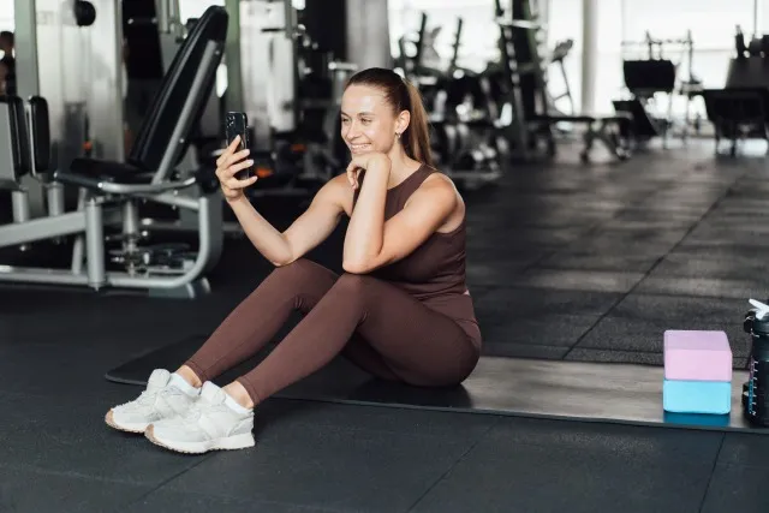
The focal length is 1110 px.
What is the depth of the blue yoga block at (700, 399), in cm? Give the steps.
Opposite edges: (662, 395), (731, 398)
Physical size ~ 13.8 cm
Size in pixels = sqrt((731 - 662)**2 + (398 - 395)**2) = 69 px
Depth = focal length * physical size / size in pixels = 1110 * 13.8 / 69 = 222.0 cm
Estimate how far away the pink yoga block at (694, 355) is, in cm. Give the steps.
Opposite edges: (663, 355), (732, 356)
Physical size ~ 13.8 cm
Size in pixels = sqrt((732 - 663)**2 + (356 - 355)**2) = 69 px
Depth = focal length * physical size / size in pixels = 1110 * 13.8 / 69 = 222.0 cm
